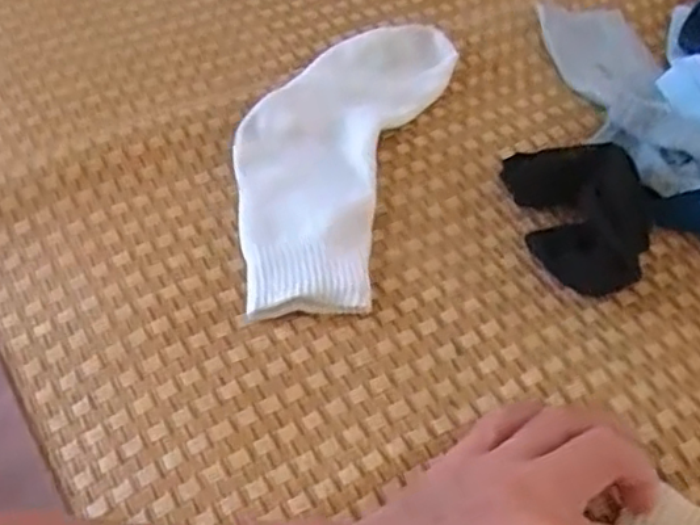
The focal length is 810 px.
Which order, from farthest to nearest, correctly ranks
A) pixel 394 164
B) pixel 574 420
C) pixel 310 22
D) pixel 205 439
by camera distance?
pixel 310 22, pixel 394 164, pixel 205 439, pixel 574 420

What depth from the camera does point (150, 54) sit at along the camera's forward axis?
0.603 m

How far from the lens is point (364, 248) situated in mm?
483

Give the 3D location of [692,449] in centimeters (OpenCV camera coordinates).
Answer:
(17.4, 9.5, 41.9)

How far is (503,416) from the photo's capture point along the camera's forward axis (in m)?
0.398

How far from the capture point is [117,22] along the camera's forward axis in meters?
0.621

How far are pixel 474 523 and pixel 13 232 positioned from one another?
12.96 inches

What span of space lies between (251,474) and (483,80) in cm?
34.3

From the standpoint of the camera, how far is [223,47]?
2.022ft

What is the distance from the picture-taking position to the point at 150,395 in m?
0.434

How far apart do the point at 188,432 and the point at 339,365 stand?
90 mm

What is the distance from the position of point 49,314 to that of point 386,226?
0.690 ft

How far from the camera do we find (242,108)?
1.852 feet

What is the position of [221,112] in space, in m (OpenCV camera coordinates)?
(-0.089, -0.104, 0.558)

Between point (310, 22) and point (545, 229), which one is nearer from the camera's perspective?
point (545, 229)

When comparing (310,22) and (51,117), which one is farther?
(310,22)

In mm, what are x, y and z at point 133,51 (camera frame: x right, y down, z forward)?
(-162, -158, 602)

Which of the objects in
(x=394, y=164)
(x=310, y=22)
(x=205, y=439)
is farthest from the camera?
(x=310, y=22)

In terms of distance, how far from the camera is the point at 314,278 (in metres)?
0.464

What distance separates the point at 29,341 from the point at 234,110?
21.1cm

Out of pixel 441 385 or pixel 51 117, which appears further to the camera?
pixel 51 117

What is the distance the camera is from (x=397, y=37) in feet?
1.956

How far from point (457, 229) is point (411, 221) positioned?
0.029 meters
